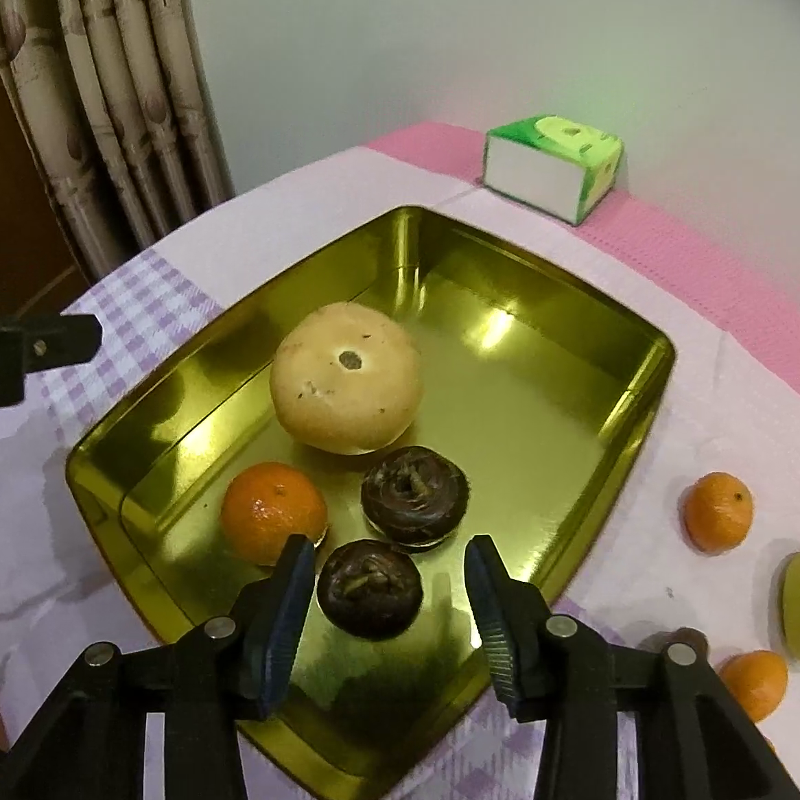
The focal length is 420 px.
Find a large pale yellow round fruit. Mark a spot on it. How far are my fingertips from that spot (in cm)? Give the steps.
Where the fingertips would meet: pixel (391, 555), depth ≈ 12.9 cm
Large pale yellow round fruit: pixel (346, 378), depth ≈ 16.1 cm
Forward = object depth - fingertip depth = 16.1 - 12.9 = 3.2 cm
Right of the fingertips ≈ -1.7 cm
Down from the fingertips ≈ -6.0 cm
Straight-line distance = √(forward² + right² + down²) = √(3.2² + (-1.7)² + (-6.0)²) = 7.0 cm
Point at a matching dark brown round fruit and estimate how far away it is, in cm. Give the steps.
Location: (413, 497)
Opposite edges: (379, 462), (452, 530)
Span in pixels = √((452 - 379)² + (530 - 462)²) = 100 px
Actual span ≈ 4.0 cm
Depth = focal length · actual span / span in pixels = 420 · 4.0 / 100 = 16.8 cm
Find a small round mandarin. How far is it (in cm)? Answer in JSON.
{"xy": [274, 512], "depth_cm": 14.6}
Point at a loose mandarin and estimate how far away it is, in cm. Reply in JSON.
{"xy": [718, 512], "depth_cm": 14.8}
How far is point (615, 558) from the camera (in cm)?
16.6
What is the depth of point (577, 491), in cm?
18.2
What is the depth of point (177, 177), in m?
0.779
